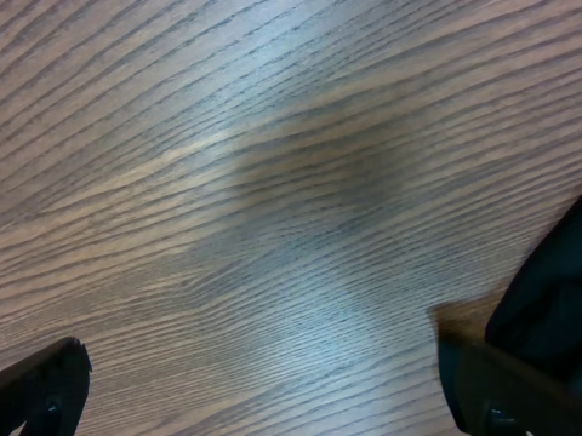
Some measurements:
Taking depth into account, point (x=220, y=193) and point (x=514, y=367) are 16.7 cm apart.
Between point (x=444, y=171) and point (x=85, y=342), the one that comes first in depth is point (x=444, y=171).
The Euclidean distance from point (x=44, y=195) to point (x=444, y=171) measures 22.3 cm.
Given point (x=220, y=193) and point (x=22, y=395), the farther one from the lens is point (x=220, y=193).
The distance separating point (x=22, y=395) and point (x=184, y=32) is roughly 17.3 cm.
